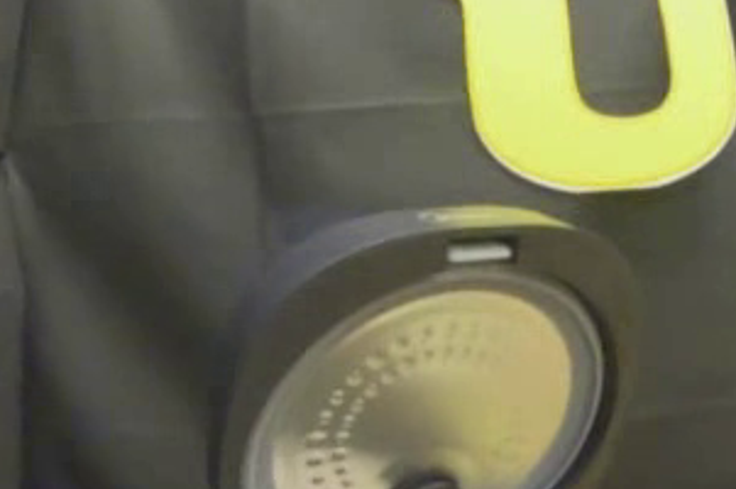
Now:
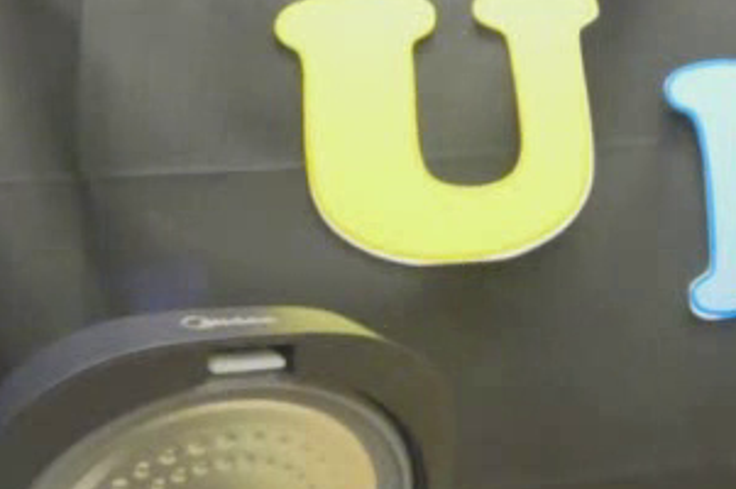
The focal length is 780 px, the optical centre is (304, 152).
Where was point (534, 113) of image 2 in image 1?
[681, 48]
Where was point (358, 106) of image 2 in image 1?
[515, 42]
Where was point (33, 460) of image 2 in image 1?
[284, 352]
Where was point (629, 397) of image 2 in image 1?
out of view
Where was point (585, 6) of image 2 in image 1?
out of view
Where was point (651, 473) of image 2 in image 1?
out of view
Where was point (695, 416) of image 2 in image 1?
out of view
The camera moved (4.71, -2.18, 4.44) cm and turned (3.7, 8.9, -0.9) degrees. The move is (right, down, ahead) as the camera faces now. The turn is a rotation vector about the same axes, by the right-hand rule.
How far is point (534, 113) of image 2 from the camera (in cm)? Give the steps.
Match in image 1: (681, 48)
Lens distortion: too large to triangulate
Depth by eye: about 75.0 cm
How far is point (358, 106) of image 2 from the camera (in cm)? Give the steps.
Match in image 1: (515, 42)
Lens distortion: too large to triangulate
Depth by eye: about 77.1 cm
